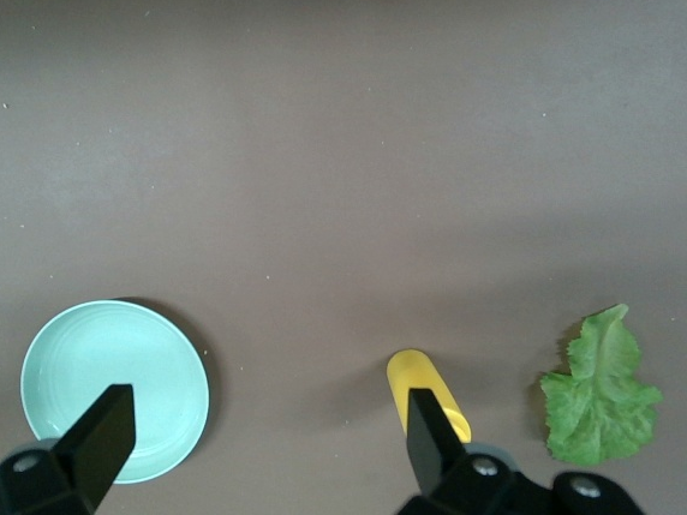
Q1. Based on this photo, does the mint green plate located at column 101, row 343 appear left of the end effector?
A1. yes

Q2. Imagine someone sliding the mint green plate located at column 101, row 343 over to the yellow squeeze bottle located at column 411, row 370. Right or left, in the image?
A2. right

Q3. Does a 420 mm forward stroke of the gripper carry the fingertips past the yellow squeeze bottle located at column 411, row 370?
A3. yes

